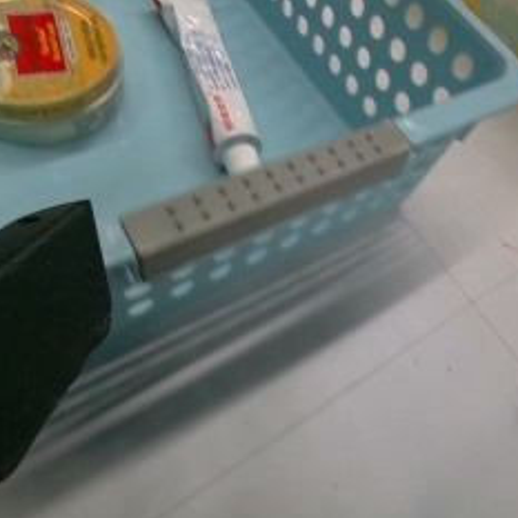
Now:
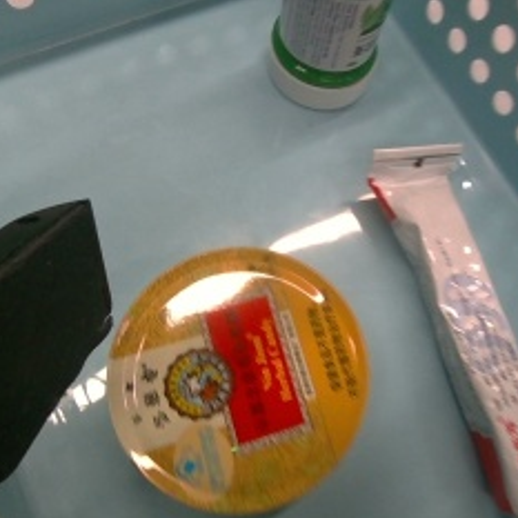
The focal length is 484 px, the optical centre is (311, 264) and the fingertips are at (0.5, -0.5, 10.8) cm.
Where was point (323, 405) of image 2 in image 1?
[82, 65]
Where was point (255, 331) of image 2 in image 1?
[41, 27]
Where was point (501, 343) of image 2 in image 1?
[221, 64]
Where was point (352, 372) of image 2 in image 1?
[105, 53]
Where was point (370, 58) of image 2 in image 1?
out of view
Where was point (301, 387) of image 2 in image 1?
[68, 55]
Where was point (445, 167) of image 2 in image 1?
out of view
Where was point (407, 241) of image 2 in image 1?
[168, 18]
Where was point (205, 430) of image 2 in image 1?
out of view
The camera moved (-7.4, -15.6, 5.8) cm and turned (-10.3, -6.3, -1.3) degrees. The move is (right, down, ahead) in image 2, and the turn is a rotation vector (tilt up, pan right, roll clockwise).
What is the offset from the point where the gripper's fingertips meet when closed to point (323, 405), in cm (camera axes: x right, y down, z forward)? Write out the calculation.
Same point in image 1: (82, 65)
Lens distortion: small
Corrected for the turn = (82, 65) rotated by (10.3, 6.3, 1.3) degrees = (132, -39)
Disparity in y = -39 − 405 = -444 px
Pixels from centre = -39 − 264 = -303 px
Depth = (focal length × move down − pixels from centre × move ahead) / disparity = (484 × (-15.6) − (-303) × 5.8) / (-444) = (-7550.4 − (-1757.4)) / (-444) = -5793 / (-444) = 13.0 cm
Right of the camera = (x − centre x) × depth / focal length = (323 − 311) × 13.0 / 484 = 0.3 cm
Down from the camera = (y − centre y) × depth / focal length = (405 − 264) × 13.0 / 484 = 3.8 cm
Offset = (right, down, depth) − fingertips = (0.3, 3.8, 13.0) − (0.5, -0.5, 10.8) = (-0.2, 4.3, 2.2) cm
Would the fingertips close on that exact spot? no
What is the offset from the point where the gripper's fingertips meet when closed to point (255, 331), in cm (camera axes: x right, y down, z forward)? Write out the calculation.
Same point in image 1: (41, 27)
Lens distortion: small
Corrected for the turn = (41, 27) rotated by (10.3, 6.3, 1.3) degrees = (88, -81)
Disparity in y = -81 − 331 = -412 px
Pixels from centre = -81 − 264 = -345 px
Depth = (focal length × move down − pixels from centre × move ahead) / disparity = (484 × (-15.6) − (-345) × 5.8) / (-412) = (-7550.4 − (-2001)) / (-412) = -5549.4 / (-412) = 13.5 cm
Right of the camera = (x − centre x) × depth / focal length = (255 − 311) × 13.5 / 484 = -1.6 cm
Down from the camera = (y − centre y) × depth / focal length = (331 − 264) × 13.5 / 484 = 1.9 cm
Offset = (right, down, depth) − fingertips = (-1.6, 1.9, 13.5) − (0.5, -0.5, 10.8) = (-2.1, 2.4, 2.7) cm
Would the fingertips close on that exact spot? no
